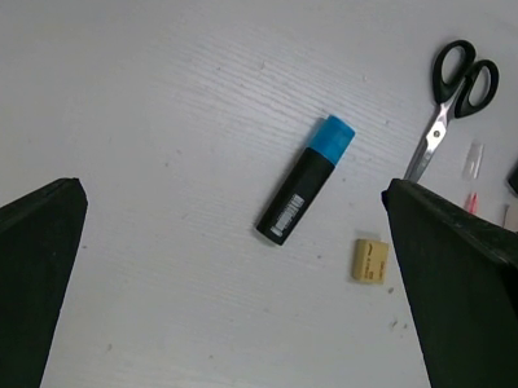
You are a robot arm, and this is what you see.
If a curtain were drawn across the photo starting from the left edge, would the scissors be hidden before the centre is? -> no
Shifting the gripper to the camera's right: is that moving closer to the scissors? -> yes
